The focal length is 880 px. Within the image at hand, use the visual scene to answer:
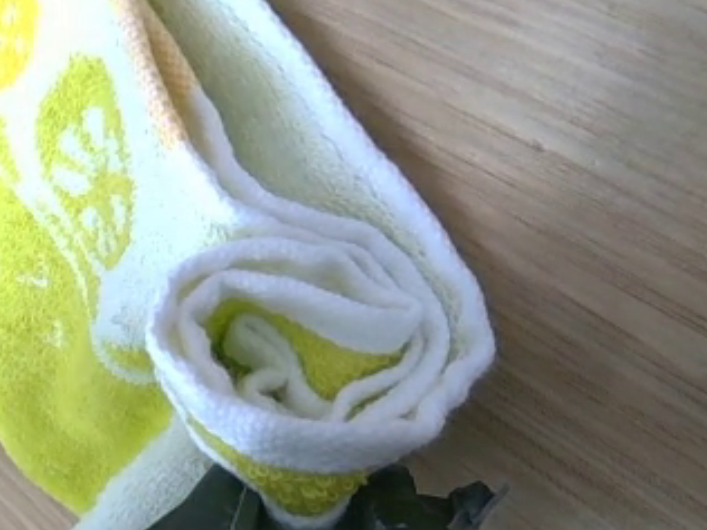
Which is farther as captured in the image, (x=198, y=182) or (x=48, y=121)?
(x=48, y=121)

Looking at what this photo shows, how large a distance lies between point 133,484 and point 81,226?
0.05m

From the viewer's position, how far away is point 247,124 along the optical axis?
138mm

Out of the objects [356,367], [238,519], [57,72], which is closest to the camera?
[238,519]

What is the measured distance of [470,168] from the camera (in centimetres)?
12.2

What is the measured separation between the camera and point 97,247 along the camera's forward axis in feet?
0.51

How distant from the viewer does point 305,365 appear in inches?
4.89

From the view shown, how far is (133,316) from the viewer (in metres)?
0.15

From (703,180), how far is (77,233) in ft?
0.35

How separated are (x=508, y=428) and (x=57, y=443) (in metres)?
0.11

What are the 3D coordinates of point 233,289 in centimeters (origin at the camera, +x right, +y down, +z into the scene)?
(-1.7, 0.4, 12.3)

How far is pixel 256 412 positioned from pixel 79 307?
0.07 meters

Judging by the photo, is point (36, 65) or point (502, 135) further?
point (36, 65)

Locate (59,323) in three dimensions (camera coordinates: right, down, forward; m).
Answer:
(-0.059, 0.012, 0.173)

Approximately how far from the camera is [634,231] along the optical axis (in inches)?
4.31

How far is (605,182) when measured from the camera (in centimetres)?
11.0

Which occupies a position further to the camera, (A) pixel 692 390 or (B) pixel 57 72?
(B) pixel 57 72

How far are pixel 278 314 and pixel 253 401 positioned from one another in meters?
0.01

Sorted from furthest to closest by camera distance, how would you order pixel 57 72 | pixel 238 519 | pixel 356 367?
pixel 57 72 → pixel 356 367 → pixel 238 519

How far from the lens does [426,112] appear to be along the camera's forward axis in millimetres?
124

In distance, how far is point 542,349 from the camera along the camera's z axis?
0.12 meters

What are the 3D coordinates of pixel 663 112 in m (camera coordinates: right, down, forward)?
(0.035, -0.017, 0.103)

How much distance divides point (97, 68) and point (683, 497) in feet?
0.36
